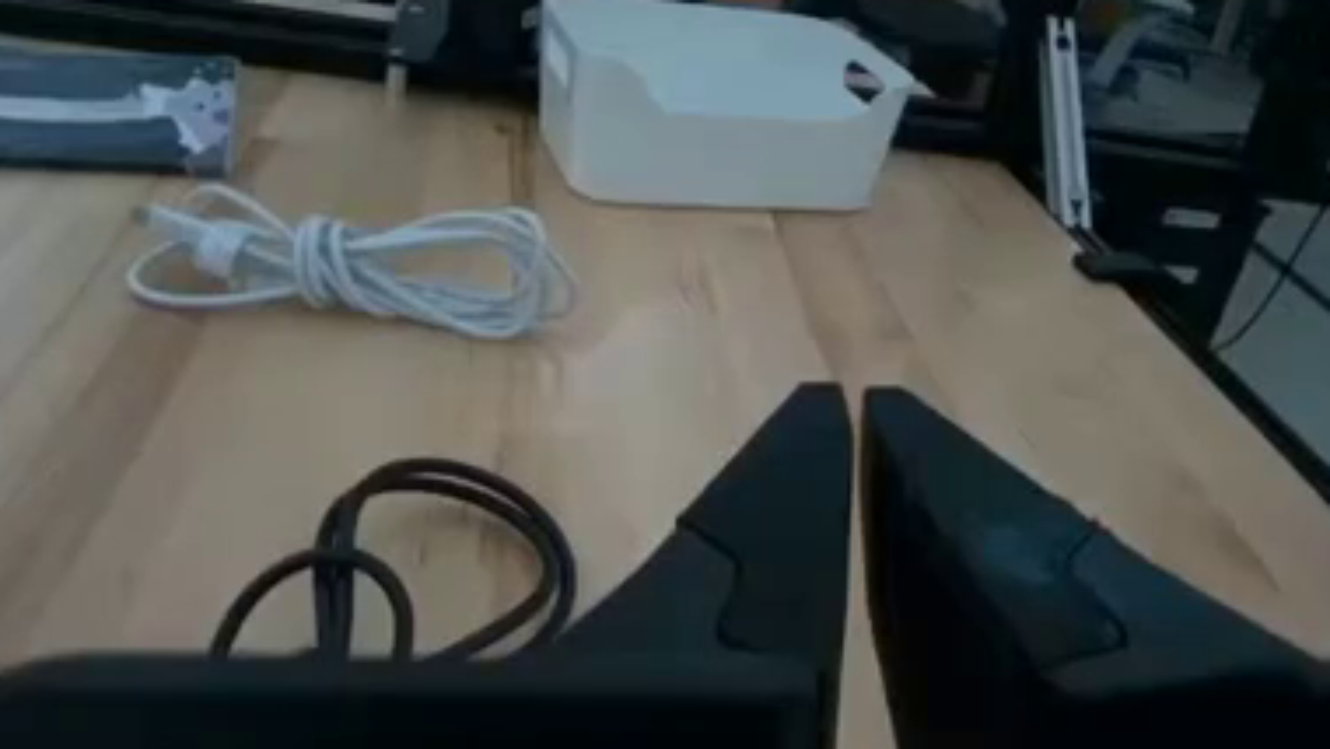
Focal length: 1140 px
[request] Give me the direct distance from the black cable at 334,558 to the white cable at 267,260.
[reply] 19.7 cm
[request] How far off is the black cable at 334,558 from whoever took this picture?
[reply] 30.9 cm
